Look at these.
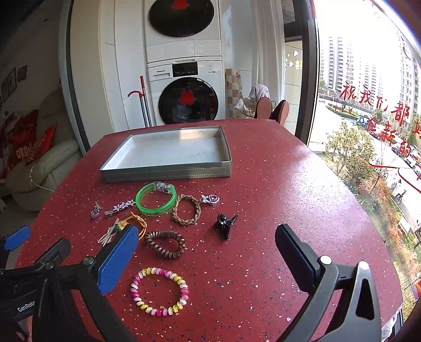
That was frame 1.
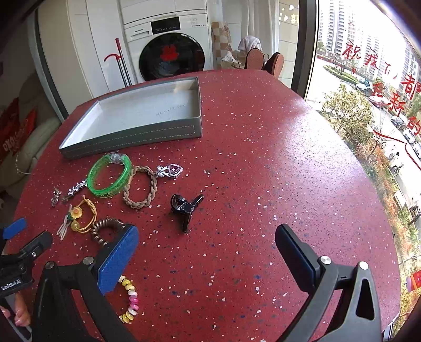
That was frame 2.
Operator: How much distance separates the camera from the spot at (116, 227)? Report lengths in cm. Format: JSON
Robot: {"result_cm": 15.3}
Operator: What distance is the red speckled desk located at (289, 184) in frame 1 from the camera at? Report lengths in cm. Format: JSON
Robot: {"result_cm": 29.2}
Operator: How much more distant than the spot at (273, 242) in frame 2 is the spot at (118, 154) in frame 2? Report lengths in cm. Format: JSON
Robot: {"result_cm": 7.0}
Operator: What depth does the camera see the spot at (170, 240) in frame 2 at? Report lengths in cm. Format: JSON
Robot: {"result_cm": 15.1}
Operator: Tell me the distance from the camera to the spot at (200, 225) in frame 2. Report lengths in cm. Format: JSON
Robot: {"result_cm": 15.9}
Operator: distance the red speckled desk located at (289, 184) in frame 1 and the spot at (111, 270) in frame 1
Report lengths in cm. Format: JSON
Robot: {"result_cm": 31.6}
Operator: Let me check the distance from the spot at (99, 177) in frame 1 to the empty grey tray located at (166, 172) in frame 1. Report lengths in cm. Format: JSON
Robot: {"result_cm": 20.3}
